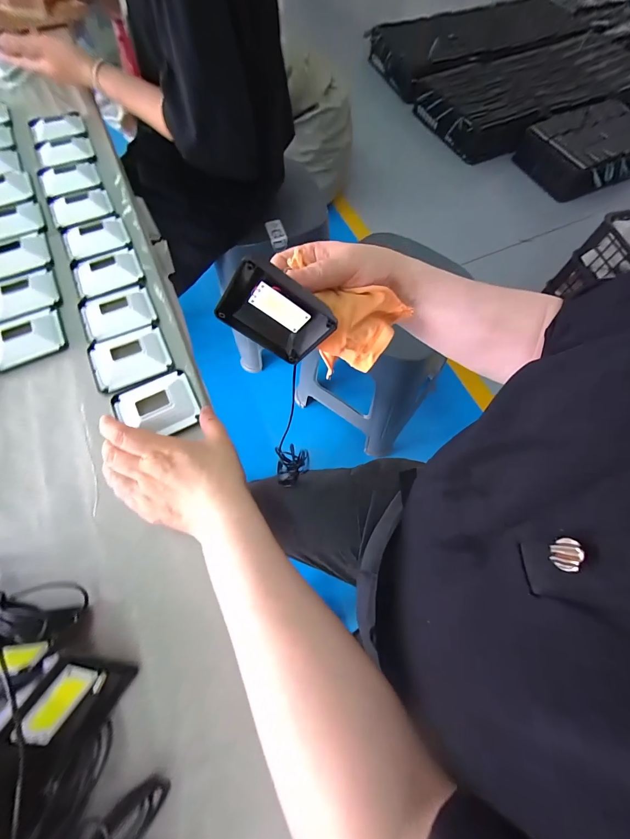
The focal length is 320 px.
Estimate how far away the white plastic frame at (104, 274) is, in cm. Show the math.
Edges: (76, 284), (139, 264)
Actual size ~ 8.1 cm
Apparent size = sqrt((139 - 76)**2 + (284 - 264)**2) = 66 px
Distance from the camera = focal length * actual size / apparent size = 320 * 8.1 / 66 = 39.3 cm
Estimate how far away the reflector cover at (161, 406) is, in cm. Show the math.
Edges: (118, 419), (191, 387)
Actual size ~ 8.1 cm
Apparent size = sqrt((191 - 118)**2 + (419 - 387)**2) = 80 px
Distance from the camera = focal length * actual size / apparent size = 320 * 8.1 / 80 = 32.4 cm
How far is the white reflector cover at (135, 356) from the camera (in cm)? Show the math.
Edges: (93, 372), (167, 347)
Actual size ~ 8.3 cm
Apparent size = sqrt((167 - 93)**2 + (372 - 347)**2) = 78 px
Distance from the camera = focal length * actual size / apparent size = 320 * 8.3 / 78 = 34.1 cm
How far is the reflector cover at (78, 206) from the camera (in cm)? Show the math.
Edges: (52, 216), (109, 199)
Actual size ~ 8.0 cm
Apparent size = sqrt((109 - 52)**2 + (216 - 199)**2) = 59 px
Distance from the camera = focal length * actual size / apparent size = 320 * 8.0 / 59 = 43.4 cm
